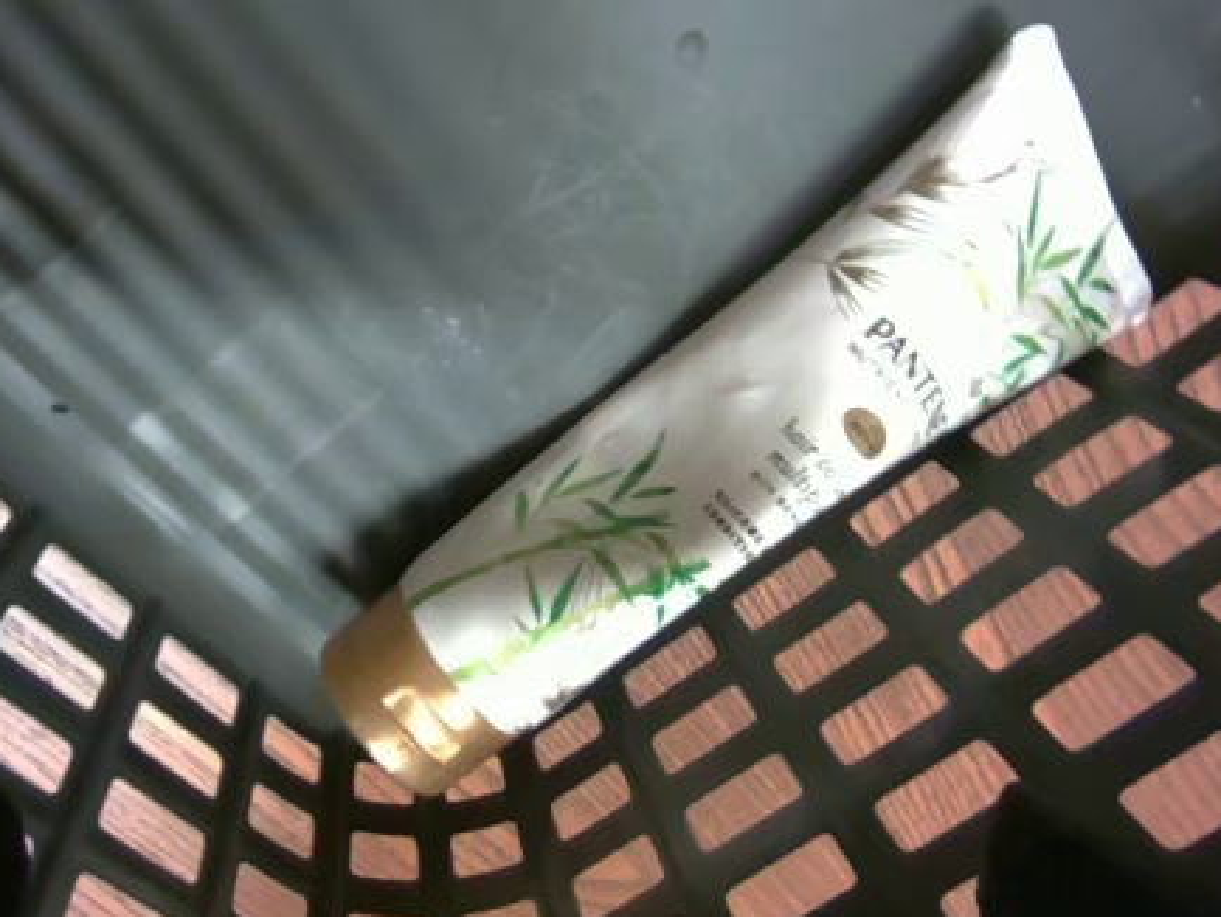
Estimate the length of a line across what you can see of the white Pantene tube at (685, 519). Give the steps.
Actual span ≈ 20.9 cm
Opposite edges: (396, 773), (1095, 161)
Apparent span = sqrt((1095 - 396)^2 + (773 - 161)^2) = 929 px
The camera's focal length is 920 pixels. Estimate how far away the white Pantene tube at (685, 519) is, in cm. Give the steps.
Distance from the camera = focal length * actual span / apparent span = 920 * 20.9 / 929 = 20.7 cm
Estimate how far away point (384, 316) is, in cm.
21.8
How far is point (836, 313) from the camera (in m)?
0.195
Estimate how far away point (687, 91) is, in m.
0.202
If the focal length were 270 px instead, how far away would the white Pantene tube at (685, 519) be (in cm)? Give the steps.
Distance from the camera = focal length * actual span / apparent span = 270 * 20.9 / 929 = 6.1 cm
